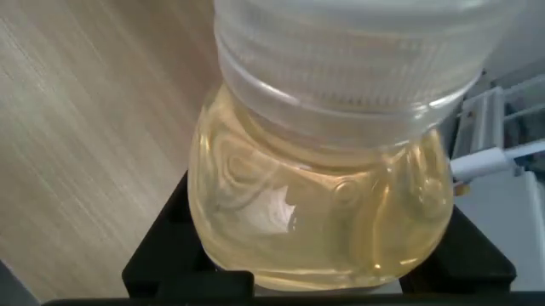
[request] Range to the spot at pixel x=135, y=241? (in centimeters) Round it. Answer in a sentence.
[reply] The spot at pixel x=135, y=241 appears at a camera distance of 33 centimeters.
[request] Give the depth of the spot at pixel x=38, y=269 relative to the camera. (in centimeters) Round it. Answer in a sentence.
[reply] From where the picture was taken, the spot at pixel x=38, y=269 is about 27 centimeters away.
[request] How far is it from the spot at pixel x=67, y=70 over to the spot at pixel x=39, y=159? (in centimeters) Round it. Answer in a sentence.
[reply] The direct distance between the spot at pixel x=67, y=70 and the spot at pixel x=39, y=159 works out to 12 centimeters.
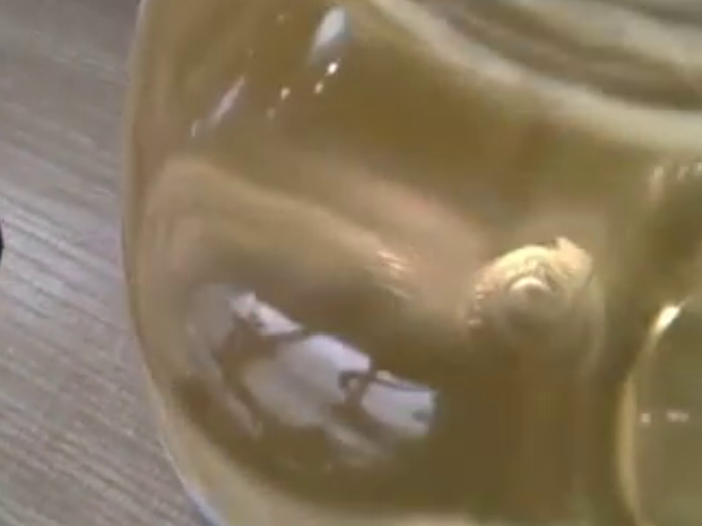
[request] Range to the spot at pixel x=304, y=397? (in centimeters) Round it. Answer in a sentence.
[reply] The spot at pixel x=304, y=397 appears at a camera distance of 17 centimeters.
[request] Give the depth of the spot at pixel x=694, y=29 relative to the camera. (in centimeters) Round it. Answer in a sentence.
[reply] From where the picture was taken, the spot at pixel x=694, y=29 is about 22 centimeters away.
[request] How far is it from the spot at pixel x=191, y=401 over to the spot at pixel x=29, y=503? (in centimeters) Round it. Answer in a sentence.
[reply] The direct distance between the spot at pixel x=191, y=401 and the spot at pixel x=29, y=503 works out to 4 centimeters.
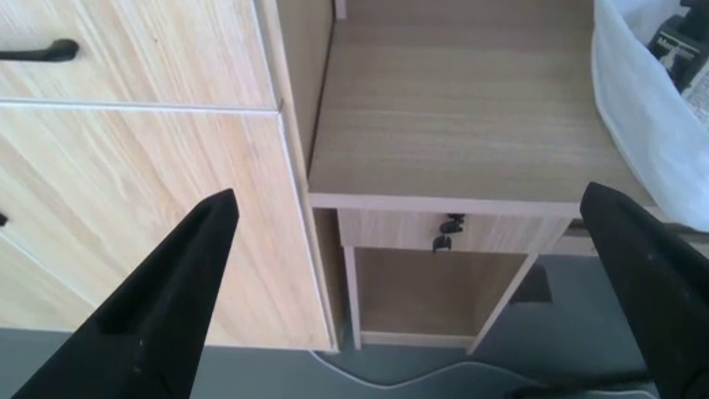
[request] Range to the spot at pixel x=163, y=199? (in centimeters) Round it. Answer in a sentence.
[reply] The spot at pixel x=163, y=199 appears at a camera distance of 55 centimeters.
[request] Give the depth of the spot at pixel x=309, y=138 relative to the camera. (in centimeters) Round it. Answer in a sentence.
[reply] From where the picture was taken, the spot at pixel x=309, y=138 is about 53 centimeters away.
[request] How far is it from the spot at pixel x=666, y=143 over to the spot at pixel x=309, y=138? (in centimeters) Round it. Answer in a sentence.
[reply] The direct distance between the spot at pixel x=666, y=143 and the spot at pixel x=309, y=138 works out to 37 centimeters.
